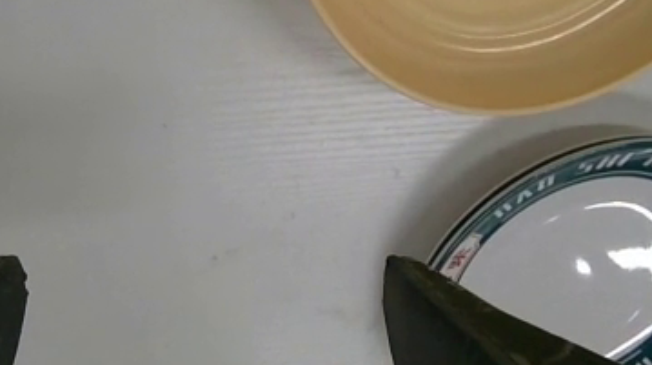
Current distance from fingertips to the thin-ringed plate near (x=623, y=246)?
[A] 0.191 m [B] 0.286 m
B
